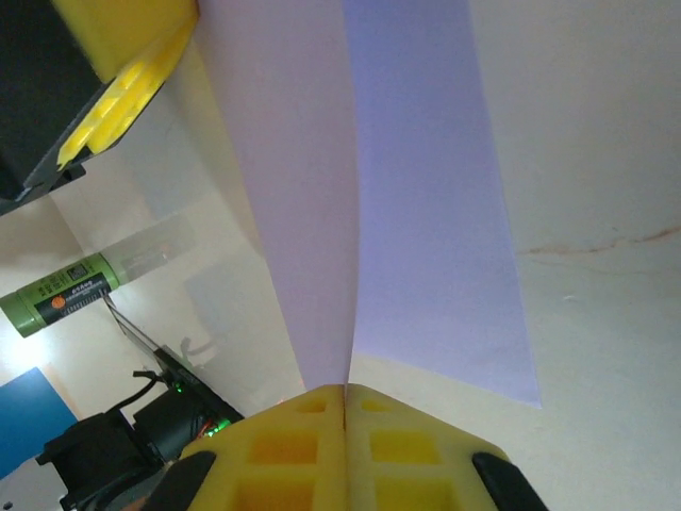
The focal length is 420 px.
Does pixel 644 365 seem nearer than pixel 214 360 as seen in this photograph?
Yes

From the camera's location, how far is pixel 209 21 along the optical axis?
130 millimetres

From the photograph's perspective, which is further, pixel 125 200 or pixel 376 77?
pixel 125 200

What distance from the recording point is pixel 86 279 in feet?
1.524

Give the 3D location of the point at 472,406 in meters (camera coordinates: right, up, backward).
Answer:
(0.042, -0.047, -0.130)

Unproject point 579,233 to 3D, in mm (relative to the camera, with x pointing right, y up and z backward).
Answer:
(47, 4, -81)

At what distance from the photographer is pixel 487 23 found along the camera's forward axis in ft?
0.243

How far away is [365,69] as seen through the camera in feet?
0.321

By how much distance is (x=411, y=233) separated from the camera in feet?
0.373

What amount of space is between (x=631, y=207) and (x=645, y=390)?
4.2 cm

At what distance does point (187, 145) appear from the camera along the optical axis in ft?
0.605

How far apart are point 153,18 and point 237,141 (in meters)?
0.049

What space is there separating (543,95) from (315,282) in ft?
0.353

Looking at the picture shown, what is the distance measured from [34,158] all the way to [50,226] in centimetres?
60.3

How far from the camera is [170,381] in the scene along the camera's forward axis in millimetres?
491

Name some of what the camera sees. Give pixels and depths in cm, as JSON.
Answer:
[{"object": "bottle", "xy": [64, 299], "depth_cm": 45.2}, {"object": "paper", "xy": [426, 192], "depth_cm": 10.3}]

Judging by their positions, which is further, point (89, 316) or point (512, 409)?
point (89, 316)

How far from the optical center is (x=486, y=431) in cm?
13.2
